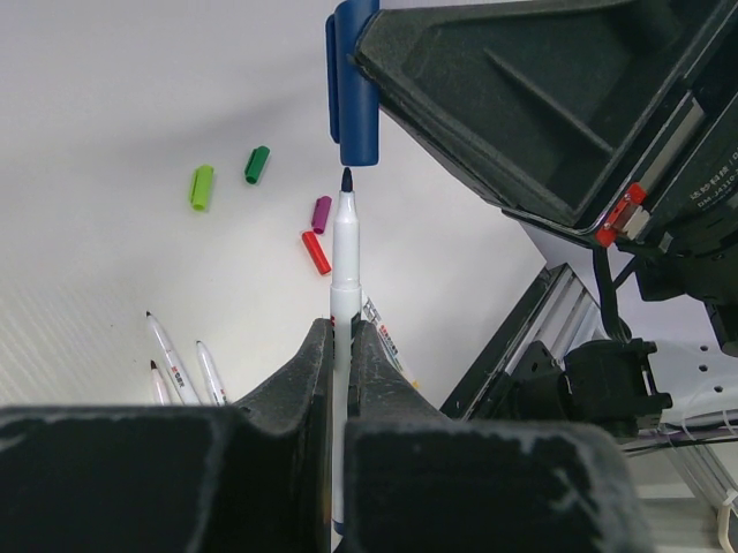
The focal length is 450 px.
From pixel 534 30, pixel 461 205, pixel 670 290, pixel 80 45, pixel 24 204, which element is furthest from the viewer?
pixel 461 205

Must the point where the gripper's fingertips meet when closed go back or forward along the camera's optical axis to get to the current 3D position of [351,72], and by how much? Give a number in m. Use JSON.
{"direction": "back", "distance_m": 0.037}

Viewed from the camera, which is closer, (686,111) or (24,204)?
(686,111)

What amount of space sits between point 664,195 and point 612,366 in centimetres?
31.3

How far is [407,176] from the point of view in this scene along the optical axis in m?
0.551

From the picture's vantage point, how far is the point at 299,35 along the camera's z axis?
538mm

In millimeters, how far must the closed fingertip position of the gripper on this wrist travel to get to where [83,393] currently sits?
223

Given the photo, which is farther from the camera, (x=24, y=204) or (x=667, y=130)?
(x=24, y=204)

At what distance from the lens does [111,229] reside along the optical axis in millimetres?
324

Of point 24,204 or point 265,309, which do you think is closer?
point 24,204

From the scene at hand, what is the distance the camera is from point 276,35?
0.513 meters

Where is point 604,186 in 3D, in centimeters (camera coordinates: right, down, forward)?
(6.9, -2.7, 13.1)

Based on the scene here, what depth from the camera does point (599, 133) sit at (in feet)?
0.426

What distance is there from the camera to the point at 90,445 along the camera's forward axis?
0.107 feet

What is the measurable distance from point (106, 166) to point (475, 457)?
0.383m

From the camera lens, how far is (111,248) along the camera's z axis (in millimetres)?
319

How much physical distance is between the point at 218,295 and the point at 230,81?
23.1 cm

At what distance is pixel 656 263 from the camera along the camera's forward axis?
21.1 centimetres

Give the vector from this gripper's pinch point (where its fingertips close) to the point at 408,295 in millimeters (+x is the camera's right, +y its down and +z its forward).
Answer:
(42, -2, 323)

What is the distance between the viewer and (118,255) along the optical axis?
0.320 m

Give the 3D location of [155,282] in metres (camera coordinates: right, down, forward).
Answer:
(-0.155, 0.002, 0.328)

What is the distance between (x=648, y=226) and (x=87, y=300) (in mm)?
317

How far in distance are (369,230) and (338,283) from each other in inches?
13.64

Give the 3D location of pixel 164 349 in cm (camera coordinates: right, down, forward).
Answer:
(-14.0, 4.8, 31.0)

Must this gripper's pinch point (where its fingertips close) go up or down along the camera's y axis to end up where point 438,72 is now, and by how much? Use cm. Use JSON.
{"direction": "up", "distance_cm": 7.2}

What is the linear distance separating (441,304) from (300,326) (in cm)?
17.8

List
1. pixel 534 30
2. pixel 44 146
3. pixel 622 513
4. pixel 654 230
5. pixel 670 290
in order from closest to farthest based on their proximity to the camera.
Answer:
pixel 622 513 → pixel 534 30 → pixel 654 230 → pixel 670 290 → pixel 44 146
